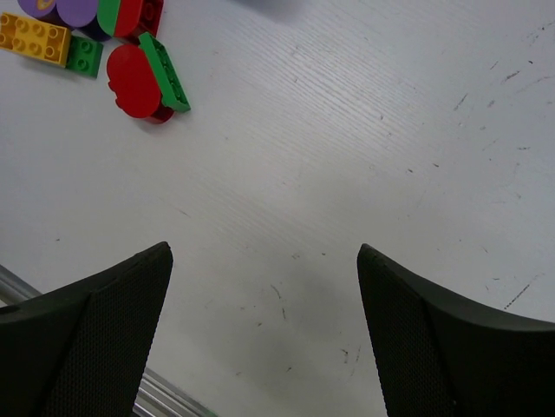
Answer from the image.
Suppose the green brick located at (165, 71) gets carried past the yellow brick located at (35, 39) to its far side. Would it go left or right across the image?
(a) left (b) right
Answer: a
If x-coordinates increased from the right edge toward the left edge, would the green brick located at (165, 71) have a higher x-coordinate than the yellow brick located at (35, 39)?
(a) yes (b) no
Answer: b
